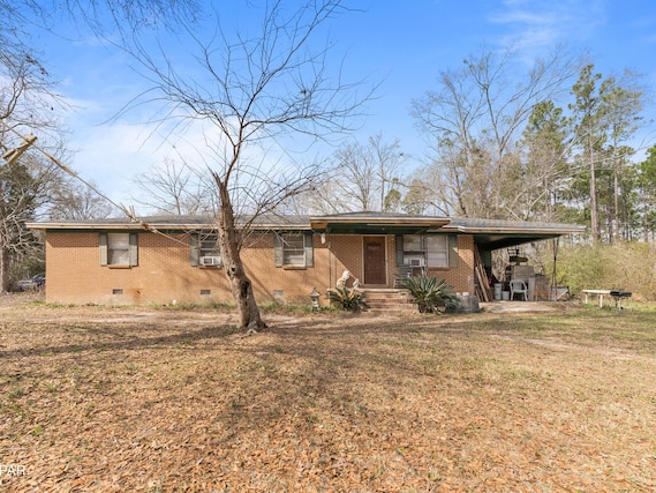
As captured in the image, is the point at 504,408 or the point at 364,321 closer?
the point at 504,408

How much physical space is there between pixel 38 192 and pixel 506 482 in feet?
76.6

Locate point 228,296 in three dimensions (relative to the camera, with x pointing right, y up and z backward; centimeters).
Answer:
(-328, -164, -1187)

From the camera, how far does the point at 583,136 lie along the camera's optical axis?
76.1 ft

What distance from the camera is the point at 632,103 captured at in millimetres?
21870

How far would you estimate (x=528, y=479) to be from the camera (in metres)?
2.39

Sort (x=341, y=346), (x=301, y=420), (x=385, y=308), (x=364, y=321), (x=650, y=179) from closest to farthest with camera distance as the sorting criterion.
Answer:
(x=301, y=420)
(x=341, y=346)
(x=364, y=321)
(x=385, y=308)
(x=650, y=179)

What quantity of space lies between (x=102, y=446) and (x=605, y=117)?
28719mm

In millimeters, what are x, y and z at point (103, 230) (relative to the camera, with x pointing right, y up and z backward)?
(-7210, 512, -11337)

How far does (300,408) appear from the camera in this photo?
10.6ft

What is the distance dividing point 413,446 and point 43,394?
3.22m

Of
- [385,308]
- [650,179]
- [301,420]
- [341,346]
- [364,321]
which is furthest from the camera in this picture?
[650,179]

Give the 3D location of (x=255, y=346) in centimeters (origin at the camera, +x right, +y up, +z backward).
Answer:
(-105, -145, -521)

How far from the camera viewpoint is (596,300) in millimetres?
13975

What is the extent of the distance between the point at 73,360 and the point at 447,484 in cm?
413

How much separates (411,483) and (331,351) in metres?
3.05

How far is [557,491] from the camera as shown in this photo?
2294 millimetres

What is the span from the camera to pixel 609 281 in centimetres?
1489

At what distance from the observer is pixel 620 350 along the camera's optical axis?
6.28m

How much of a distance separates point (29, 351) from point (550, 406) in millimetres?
5921

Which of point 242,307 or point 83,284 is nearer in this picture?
point 242,307

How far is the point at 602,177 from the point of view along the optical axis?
2796 cm

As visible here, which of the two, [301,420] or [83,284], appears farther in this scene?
[83,284]
